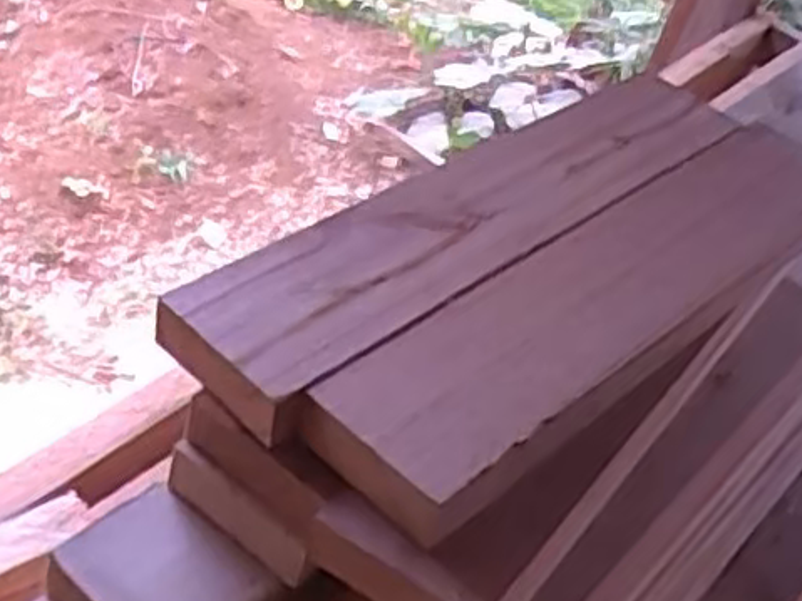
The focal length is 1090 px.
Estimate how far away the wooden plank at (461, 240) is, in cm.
59.0
